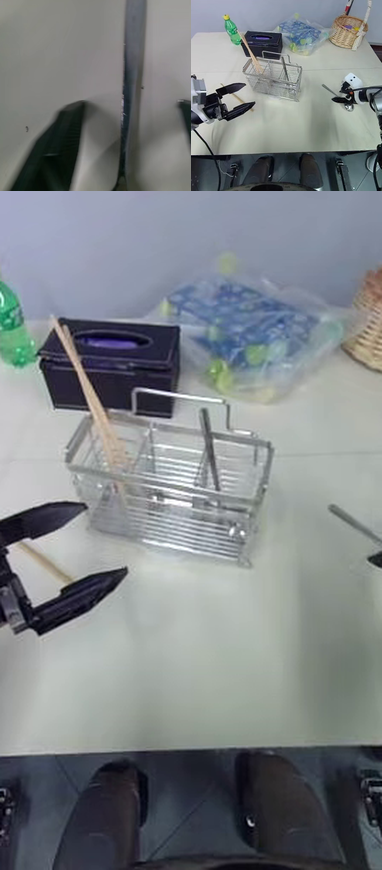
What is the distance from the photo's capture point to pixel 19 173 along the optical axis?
2.27 inches

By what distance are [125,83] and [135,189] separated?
6.2 centimetres

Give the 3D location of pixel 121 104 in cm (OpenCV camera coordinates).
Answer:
(1.6, 0.6, 10.0)

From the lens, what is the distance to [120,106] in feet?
0.329

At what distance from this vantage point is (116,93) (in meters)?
0.102

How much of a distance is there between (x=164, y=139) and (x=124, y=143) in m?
0.024

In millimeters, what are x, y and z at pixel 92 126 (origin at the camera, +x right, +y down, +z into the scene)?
(-1, 19, 101)

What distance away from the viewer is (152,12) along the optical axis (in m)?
0.109

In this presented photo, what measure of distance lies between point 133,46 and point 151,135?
57 millimetres

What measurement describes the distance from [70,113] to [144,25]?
0.253ft

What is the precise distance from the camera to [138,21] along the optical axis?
10.8 centimetres

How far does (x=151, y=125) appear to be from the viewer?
96mm

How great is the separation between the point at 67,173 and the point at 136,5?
4.36 inches

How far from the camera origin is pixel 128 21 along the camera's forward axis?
0.356 ft

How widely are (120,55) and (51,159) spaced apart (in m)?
0.074

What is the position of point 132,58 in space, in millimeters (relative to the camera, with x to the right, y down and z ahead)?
(24, -24, 104)

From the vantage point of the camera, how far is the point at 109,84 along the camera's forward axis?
0.104 meters

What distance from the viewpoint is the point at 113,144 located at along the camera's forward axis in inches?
3.80
